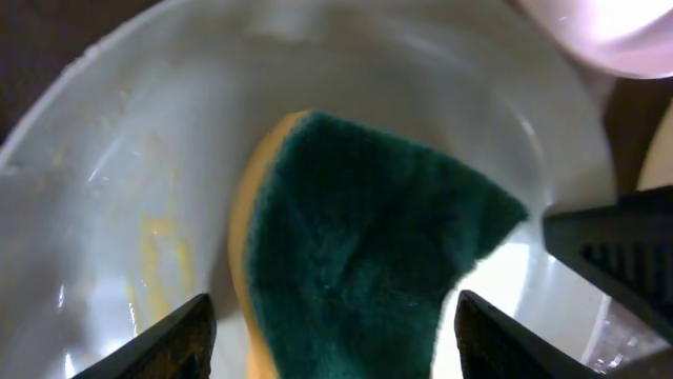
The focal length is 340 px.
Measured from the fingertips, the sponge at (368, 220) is 0.037 m away.
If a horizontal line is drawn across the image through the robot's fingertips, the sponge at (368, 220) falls above it.
